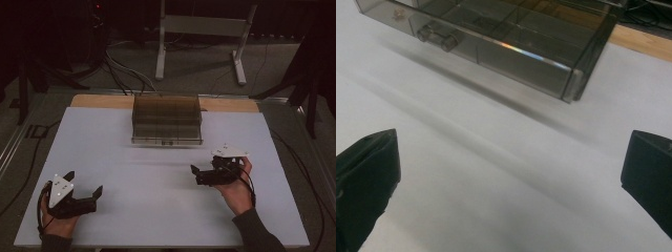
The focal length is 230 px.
Q1. Quick one: the handle at [436, 34] or the spot at pixel [670, 24], which is farther out from the camera?
A. the spot at pixel [670, 24]
B. the handle at [436, 34]
A1. A. the spot at pixel [670, 24]

Q2. Quick one: the spot at pixel [524, 212] or the spot at pixel [605, 111], which is farther out from the camera?
A. the spot at pixel [524, 212]
B. the spot at pixel [605, 111]
A2. B. the spot at pixel [605, 111]

Q3. Quick one: the spot at pixel [485, 75] or the spot at pixel [366, 234], which is farther out from the camera?
A. the spot at pixel [485, 75]
B. the spot at pixel [366, 234]
A3. A. the spot at pixel [485, 75]

Q4. camera to the spot at pixel [557, 37] distance pls
A. 206 millimeters
B. 352 millimeters
A4. A. 206 millimeters

Q5. how far between the spot at pixel [670, 24] and the handle at [436, 34]
A. 1364 millimeters
B. 2749 millimeters
C. 961 millimeters
D. 1936 millimeters
A5. D. 1936 millimeters

Q6. How far is the spot at pixel [344, 110] from where the picture was taken?
A. 231 millimeters
B. 144 millimeters
A6. A. 231 millimeters

